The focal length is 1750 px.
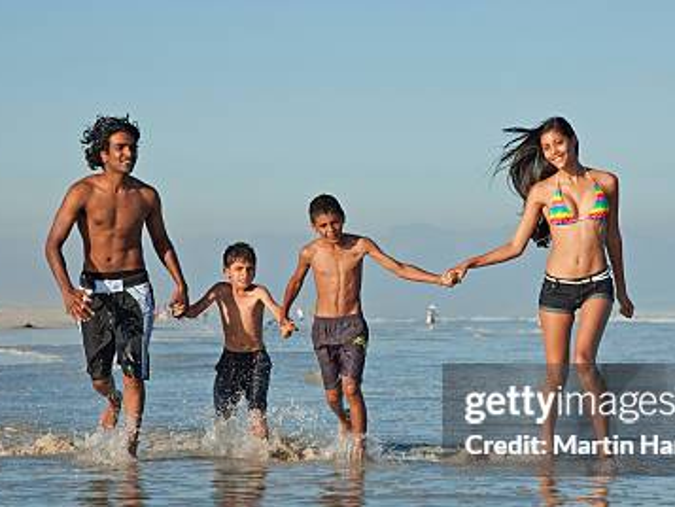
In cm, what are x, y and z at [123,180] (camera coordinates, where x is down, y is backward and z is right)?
(-45, -1073, -131)

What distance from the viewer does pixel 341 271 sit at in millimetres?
11211

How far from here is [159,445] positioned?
460 inches

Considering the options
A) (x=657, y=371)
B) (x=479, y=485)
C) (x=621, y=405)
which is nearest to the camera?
(x=479, y=485)

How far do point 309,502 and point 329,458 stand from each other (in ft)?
7.77

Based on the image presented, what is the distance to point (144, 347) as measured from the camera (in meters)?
10.7

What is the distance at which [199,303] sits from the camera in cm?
1157

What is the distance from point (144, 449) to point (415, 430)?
266 cm

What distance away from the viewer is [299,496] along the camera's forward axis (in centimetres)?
855

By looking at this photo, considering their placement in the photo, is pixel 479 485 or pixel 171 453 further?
pixel 171 453

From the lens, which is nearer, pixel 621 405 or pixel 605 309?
pixel 605 309

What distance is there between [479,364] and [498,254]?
13.4 meters

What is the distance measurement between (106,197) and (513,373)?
1169 cm

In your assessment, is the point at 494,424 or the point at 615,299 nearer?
the point at 615,299

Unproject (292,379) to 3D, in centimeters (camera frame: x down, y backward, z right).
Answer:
(153, -2122, -55)

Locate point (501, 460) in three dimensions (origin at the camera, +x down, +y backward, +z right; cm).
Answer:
(123, -1040, 98)

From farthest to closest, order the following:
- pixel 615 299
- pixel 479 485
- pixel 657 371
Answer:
1. pixel 657 371
2. pixel 615 299
3. pixel 479 485

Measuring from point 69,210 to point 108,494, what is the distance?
2.47 m

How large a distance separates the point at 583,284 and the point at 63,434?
452 cm

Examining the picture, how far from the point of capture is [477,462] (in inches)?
406

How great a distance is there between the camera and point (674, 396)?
16.4 meters

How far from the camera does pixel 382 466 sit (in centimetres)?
1016

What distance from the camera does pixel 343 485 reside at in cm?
905
